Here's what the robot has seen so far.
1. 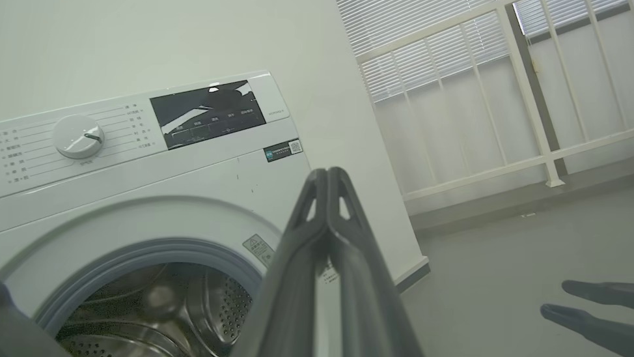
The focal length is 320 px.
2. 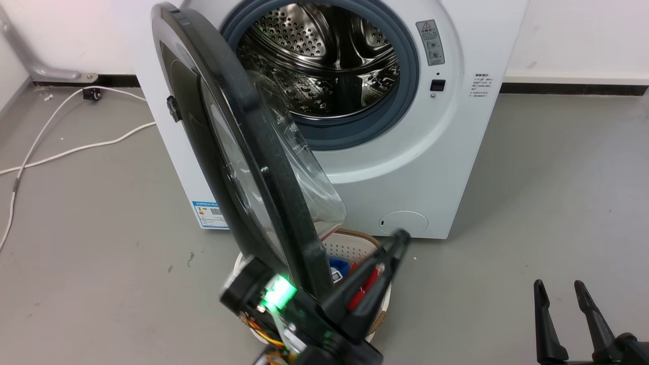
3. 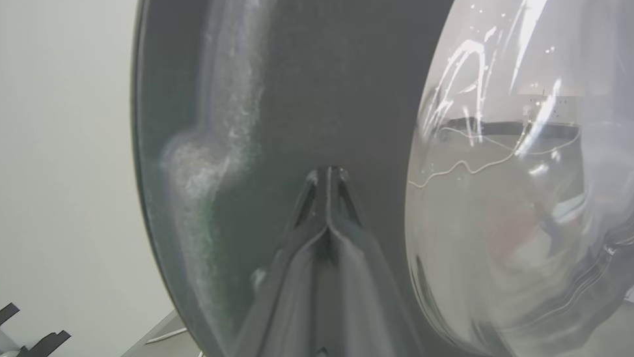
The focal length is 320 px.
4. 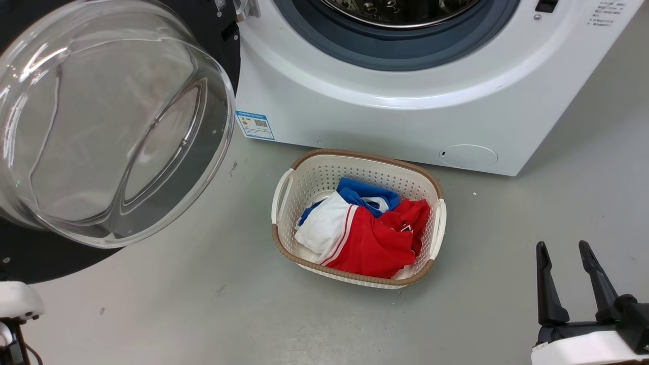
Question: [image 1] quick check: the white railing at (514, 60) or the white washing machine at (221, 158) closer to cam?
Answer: white washing machine

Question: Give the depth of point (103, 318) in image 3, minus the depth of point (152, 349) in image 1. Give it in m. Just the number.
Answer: -0.108

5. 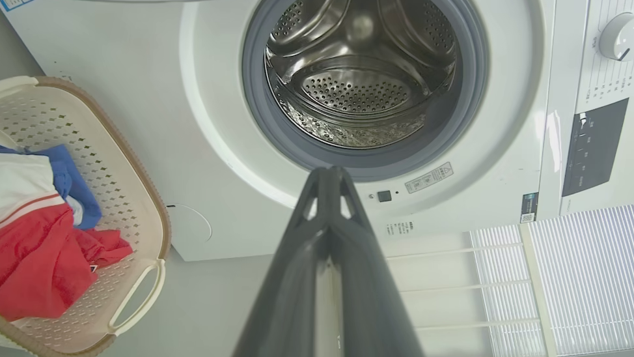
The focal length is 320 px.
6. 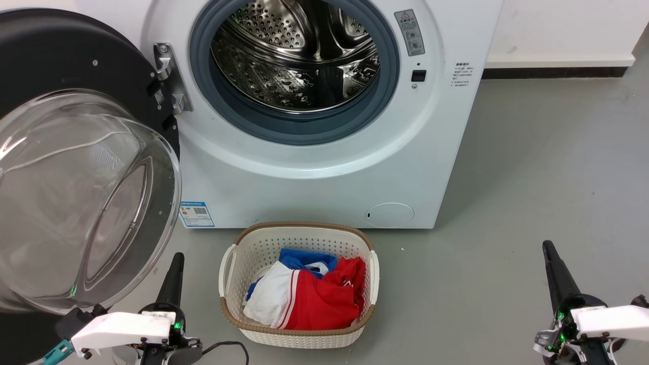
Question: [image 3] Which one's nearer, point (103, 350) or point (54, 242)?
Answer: point (54, 242)

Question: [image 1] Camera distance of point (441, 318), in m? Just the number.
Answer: 1.080

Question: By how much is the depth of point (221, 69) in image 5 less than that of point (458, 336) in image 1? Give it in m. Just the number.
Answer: 0.511

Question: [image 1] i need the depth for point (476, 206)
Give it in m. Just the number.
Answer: 1.739

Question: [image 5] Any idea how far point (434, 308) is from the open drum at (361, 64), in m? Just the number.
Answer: 1.566

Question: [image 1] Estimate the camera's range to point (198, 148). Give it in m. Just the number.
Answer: 0.489

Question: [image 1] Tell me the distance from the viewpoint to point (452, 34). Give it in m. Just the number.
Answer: 1.585

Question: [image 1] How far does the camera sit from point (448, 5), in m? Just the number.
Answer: 1.539

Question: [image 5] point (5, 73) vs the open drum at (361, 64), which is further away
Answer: open drum at (361, 64)

